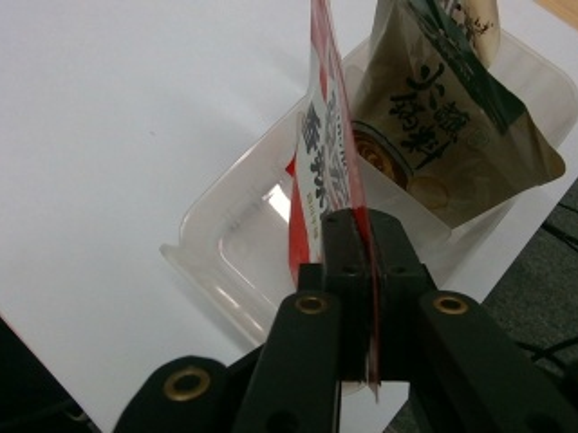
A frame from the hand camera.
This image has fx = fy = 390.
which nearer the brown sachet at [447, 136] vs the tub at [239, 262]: the brown sachet
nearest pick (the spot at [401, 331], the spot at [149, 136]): the spot at [401, 331]
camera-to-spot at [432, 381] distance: 67 mm
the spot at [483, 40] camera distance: 178 mm
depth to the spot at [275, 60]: 340 mm
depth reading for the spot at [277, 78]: 335 mm
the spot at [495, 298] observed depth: 917 mm
